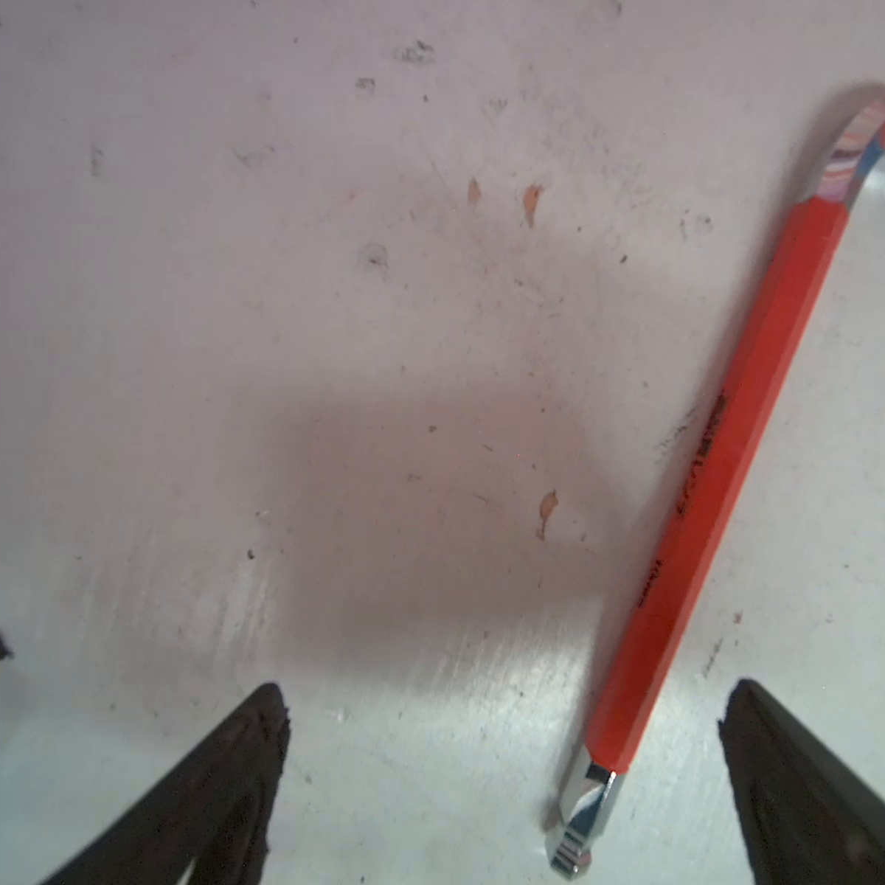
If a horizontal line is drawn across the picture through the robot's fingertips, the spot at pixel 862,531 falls above it.
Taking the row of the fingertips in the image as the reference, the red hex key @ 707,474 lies above it.
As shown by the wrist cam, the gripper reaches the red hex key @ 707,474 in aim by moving up.
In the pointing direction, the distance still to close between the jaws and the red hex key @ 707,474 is 3.2 cm.
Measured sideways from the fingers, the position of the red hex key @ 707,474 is 4.7 cm right.
